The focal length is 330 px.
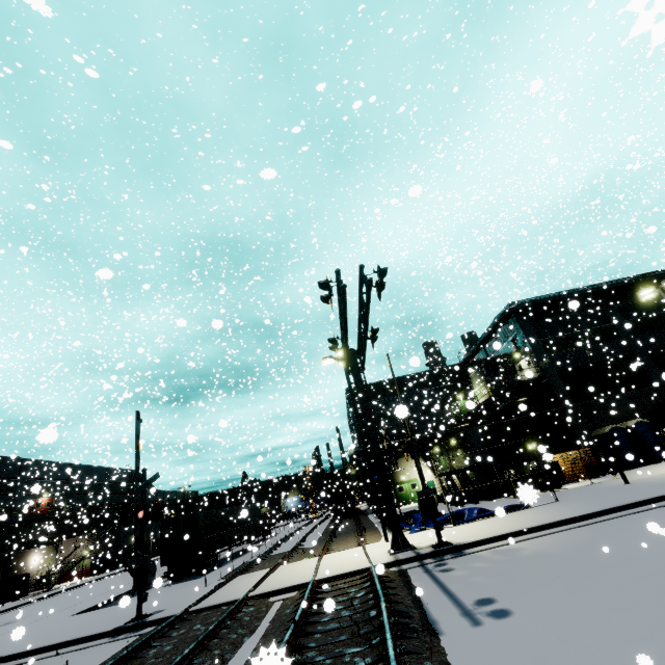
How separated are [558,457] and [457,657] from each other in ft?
80.0

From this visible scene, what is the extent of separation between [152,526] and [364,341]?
57.5m

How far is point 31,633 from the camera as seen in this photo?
14.1 metres

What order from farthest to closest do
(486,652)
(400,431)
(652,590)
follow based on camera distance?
(400,431) → (652,590) → (486,652)

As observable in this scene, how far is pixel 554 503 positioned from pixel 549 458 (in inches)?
470

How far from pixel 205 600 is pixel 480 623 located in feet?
36.0

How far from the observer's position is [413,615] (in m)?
7.29

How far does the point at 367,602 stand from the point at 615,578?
18.4ft

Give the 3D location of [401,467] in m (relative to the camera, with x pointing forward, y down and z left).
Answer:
(40.38, 16.34, -8.39)

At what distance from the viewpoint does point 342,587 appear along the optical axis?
10.5 m

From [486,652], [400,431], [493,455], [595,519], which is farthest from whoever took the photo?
[400,431]

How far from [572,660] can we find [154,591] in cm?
2490

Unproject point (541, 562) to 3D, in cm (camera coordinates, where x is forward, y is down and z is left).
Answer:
(891, 617, -561)

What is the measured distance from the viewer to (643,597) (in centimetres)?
587

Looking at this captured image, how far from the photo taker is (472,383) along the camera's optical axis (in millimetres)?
43562

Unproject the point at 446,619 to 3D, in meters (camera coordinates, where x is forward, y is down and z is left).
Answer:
(6.82, 5.89, -2.33)

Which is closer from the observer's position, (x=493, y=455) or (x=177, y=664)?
(x=177, y=664)

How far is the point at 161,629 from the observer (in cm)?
993

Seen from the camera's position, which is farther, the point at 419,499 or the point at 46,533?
the point at 46,533

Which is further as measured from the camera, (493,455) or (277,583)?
(493,455)

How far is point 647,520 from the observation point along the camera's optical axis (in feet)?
34.6

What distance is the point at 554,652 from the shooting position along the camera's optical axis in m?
4.91

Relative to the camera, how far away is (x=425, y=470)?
40.1 metres
